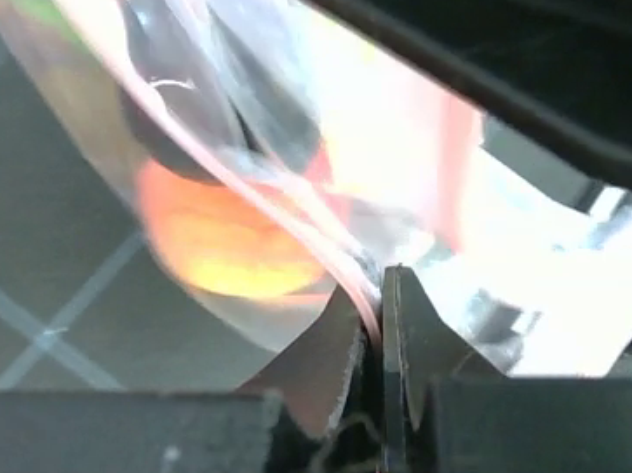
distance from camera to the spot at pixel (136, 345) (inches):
13.6
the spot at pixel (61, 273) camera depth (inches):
13.4
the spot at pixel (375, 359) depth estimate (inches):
3.7
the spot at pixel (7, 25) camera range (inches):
13.4
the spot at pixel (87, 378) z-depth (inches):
13.4
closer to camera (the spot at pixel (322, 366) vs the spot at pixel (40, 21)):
spot at pixel (322, 366)
